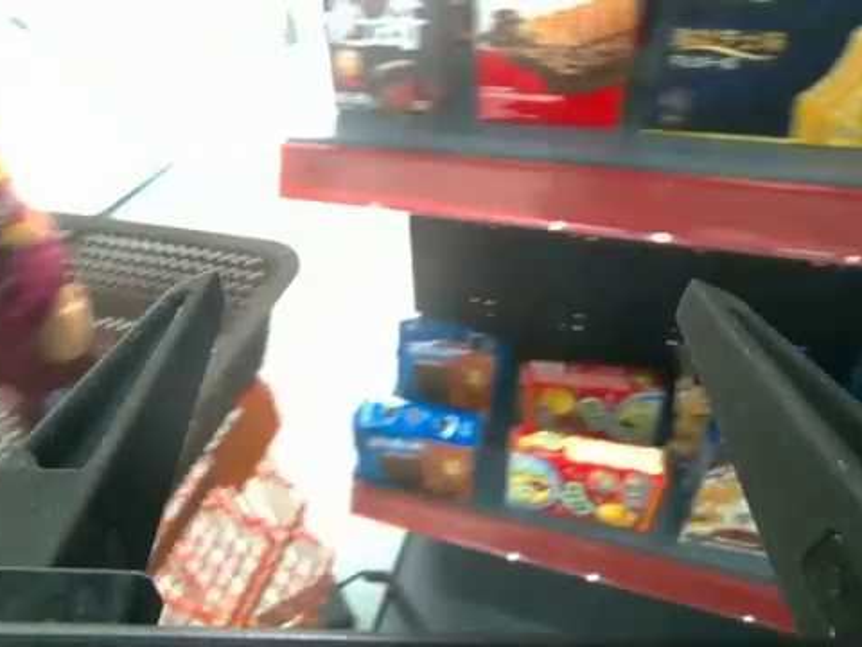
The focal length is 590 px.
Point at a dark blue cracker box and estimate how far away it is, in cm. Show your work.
Position in the image: (417, 439)
Opposite edges: (354, 435), (472, 458)
Apparent size = sqrt((472 - 354)^2 + (458 - 435)^2) = 120 px
True size ≈ 12.6 cm
Distance from the camera = focal length * true size / apparent size = 590 * 12.6 / 120 = 62.0 cm
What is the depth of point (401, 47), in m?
0.392
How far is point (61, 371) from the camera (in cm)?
32.9
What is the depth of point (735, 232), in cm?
34.0
